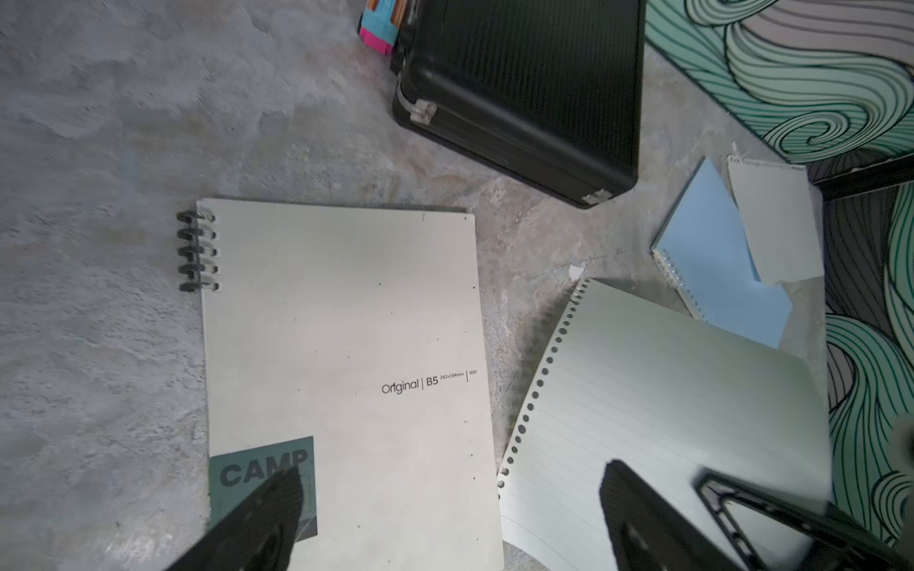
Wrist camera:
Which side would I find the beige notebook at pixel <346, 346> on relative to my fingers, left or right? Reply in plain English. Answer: To bring the tool in line with the beige notebook at pixel <346, 346>, nudge it left.
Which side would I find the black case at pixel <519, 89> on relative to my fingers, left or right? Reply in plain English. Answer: To bring the tool in line with the black case at pixel <519, 89>, nudge it right.
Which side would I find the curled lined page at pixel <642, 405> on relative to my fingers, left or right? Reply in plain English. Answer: To bring the tool in line with the curled lined page at pixel <642, 405>, nudge it right.
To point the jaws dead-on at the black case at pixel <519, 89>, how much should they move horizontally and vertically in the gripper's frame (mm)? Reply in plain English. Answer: In the tool frame, pointing the fingers straight at the black case at pixel <519, 89> calls for a shift of 49 mm to the right and 105 mm up.
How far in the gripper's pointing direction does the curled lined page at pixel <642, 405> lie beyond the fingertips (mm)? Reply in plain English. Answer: The forward offset of the curled lined page at pixel <642, 405> from the gripper's fingertips along the tool axis is 115 mm.
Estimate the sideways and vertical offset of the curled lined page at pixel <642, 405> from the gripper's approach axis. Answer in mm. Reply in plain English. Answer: To line the gripper up with the curled lined page at pixel <642, 405> in its own frame, it should move 143 mm to the right and 92 mm down.
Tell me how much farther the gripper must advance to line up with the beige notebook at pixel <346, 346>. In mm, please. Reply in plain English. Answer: Projected onto the approach axis, the distance from the fingertips to the beige notebook at pixel <346, 346> comes to 119 mm.
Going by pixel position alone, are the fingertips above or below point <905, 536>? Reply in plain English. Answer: The fingertips appear above point <905, 536> in the 2D image.
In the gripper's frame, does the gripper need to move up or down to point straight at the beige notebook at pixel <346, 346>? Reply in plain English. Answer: To aim directly at the beige notebook at pixel <346, 346>, the end effector must shift, in its own frame, down.
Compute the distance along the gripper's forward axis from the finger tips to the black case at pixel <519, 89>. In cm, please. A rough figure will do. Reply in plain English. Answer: The forward offset of the black case at pixel <519, 89> from the gripper's fingertips along the tool axis is 20 cm.
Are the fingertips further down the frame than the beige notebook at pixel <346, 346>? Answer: Yes.
